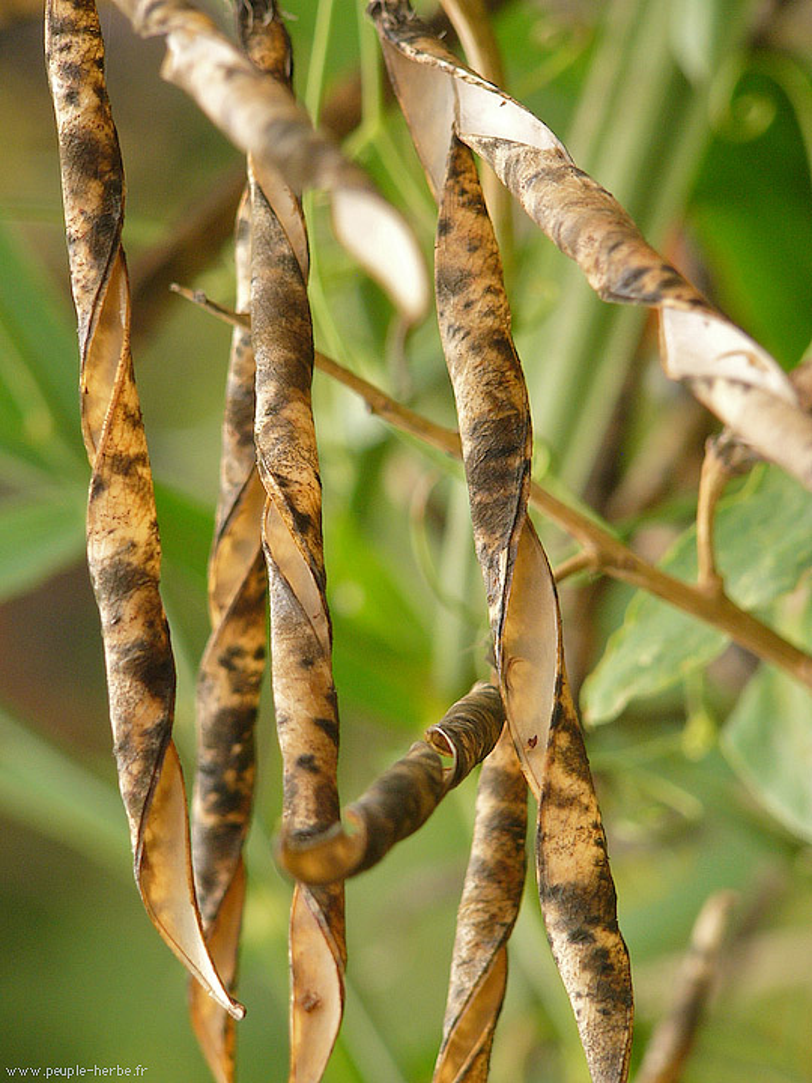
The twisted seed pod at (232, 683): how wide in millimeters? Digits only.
4
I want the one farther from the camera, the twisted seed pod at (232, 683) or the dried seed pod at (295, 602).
twisted seed pod
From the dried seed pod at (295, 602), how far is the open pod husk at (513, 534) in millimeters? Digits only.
15
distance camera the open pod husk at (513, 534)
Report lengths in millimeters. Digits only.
105
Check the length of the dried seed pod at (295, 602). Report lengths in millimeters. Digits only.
70
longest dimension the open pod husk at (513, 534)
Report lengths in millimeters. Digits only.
72
